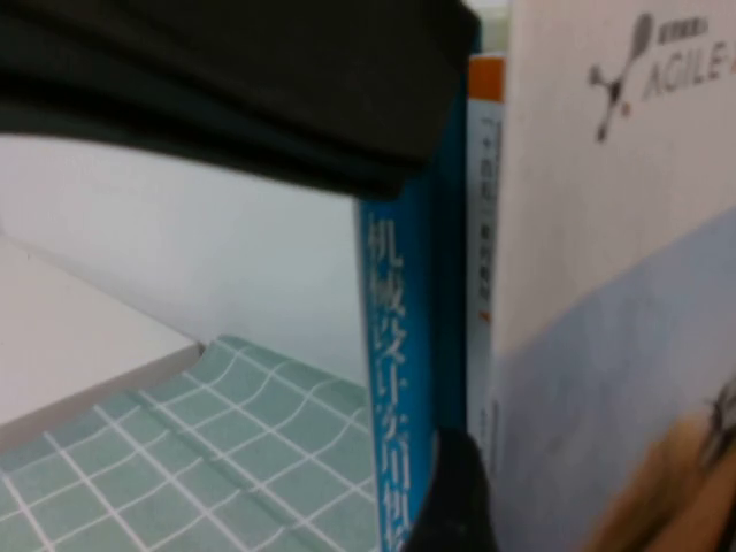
- more remote of the surface at [108, 286] and the surface at [122, 176]: the surface at [108, 286]
- the surface at [267, 274] depth estimate: 57.3 cm
- deeper of the surface at [36, 235] and the surface at [222, 337]: the surface at [36, 235]
- the surface at [138, 454] compared to the surface at [82, 336], nearer: the surface at [138, 454]
- 3D distance between the surface at [108, 286] and the surface at [122, 176]: 17.7 cm
- estimated 3D distance, the surface at [267, 274] to the surface at [82, 336]: 23.5 cm
- 3D dist the surface at [222, 337] to the surface at [138, 454]: 16.7 cm
